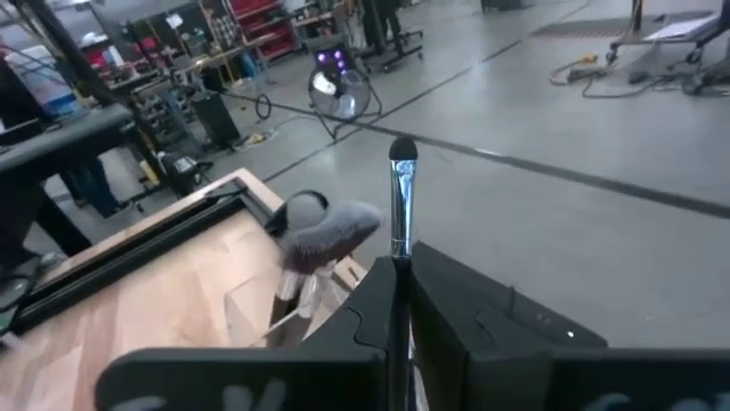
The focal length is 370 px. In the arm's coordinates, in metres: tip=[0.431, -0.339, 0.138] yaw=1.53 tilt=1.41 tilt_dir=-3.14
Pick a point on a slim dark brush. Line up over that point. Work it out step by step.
Slim dark brush: pixel (402, 206)
Going straight down, the gripper lands at: (402, 270)
Error right in the image ≈ 0.005 m
Error up in the image ≈ -0.001 m
Image right, in the arm's axes = (cos(yaw), sin(yaw)) = (cos(1.53), sin(1.53)) = (0.041, 0.999)
Image up, in the arm's axes = (-sin(yaw), cos(yaw)) = (-0.999, 0.041)
Move = error right * image right + error up * image up = 0.005 * (0.041, 0.999) + (-0.001) * (-0.999, 0.041) = (0.001, 0.005) m
New position = tip + move = (0.431, -0.339) + (0.001, 0.005) = (0.432, -0.334) m
Length of the move = sqrt(0.001^2 + 0.005^2) = 0.005 m
Lined up before moving (within 0.02 m)? 0.005 < 0.02, so yes
